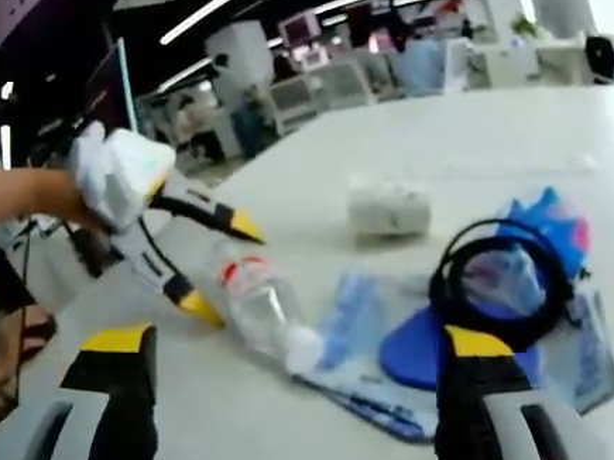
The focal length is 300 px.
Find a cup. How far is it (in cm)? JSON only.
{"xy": [388, 208], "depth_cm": 27.4}
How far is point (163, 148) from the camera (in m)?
0.208
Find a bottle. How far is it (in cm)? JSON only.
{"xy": [257, 301], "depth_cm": 21.2}
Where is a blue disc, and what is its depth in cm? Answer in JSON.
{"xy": [419, 352], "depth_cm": 16.6}
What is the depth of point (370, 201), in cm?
27.9
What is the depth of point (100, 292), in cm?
40.2
